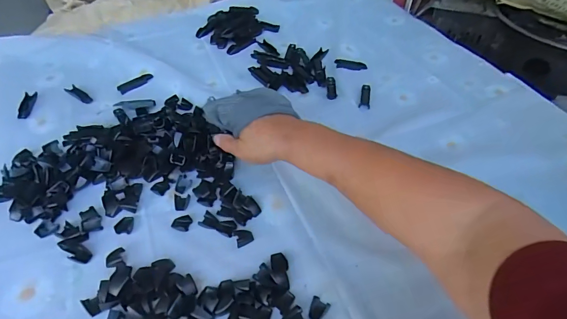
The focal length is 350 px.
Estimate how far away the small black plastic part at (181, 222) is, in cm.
43.6
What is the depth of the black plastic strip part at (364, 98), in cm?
60.6
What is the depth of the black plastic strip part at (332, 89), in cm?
61.4
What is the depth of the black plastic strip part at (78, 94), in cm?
61.7
